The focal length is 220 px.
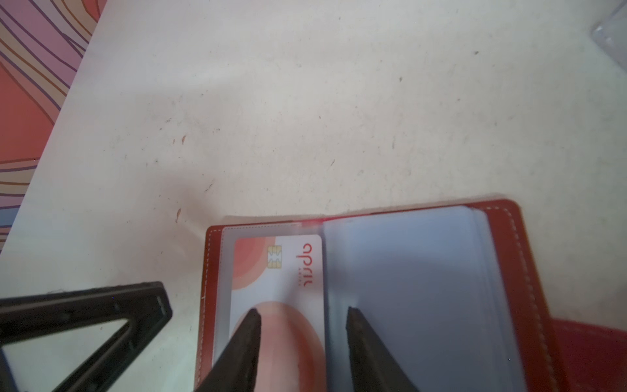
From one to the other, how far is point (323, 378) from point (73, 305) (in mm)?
105

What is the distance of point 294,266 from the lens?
11.8cm

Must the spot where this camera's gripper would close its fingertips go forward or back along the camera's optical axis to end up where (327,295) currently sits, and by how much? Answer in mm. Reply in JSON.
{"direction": "forward", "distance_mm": 19}

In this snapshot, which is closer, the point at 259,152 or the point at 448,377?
the point at 448,377

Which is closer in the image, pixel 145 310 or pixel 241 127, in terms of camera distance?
pixel 145 310

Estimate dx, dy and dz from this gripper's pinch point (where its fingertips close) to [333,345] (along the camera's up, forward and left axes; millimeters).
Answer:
(-18, 12, -17)

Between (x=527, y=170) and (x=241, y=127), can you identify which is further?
(x=241, y=127)

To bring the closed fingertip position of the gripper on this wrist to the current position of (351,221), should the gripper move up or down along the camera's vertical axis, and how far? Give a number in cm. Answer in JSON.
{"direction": "up", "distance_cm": 3.8}

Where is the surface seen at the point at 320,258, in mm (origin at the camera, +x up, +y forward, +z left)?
(-31, 114, -10)

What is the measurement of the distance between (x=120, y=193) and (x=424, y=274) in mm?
259

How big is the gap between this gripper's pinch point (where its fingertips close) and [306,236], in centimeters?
3.9

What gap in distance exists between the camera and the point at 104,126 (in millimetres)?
261

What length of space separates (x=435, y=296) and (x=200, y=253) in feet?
0.469

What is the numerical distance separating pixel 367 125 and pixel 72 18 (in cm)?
53.8

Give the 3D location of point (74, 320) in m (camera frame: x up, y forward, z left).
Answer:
(-0.043, 0.080, 0.082)

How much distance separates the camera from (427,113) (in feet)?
0.374

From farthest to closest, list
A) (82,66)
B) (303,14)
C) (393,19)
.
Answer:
(82,66) → (303,14) → (393,19)

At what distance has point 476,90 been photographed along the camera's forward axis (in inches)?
4.22

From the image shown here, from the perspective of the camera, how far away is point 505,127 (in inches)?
3.90

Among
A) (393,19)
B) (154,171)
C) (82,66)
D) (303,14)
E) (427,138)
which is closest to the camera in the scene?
(427,138)

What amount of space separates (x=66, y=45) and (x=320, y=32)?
469 mm

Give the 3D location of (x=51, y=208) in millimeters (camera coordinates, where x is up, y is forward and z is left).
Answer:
(-15, 268, 304)

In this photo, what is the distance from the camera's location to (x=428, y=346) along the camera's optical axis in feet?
0.305

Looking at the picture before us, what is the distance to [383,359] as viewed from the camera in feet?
0.212

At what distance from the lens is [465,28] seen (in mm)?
117

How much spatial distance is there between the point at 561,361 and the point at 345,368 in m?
0.077

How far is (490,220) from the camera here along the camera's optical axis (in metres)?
0.093
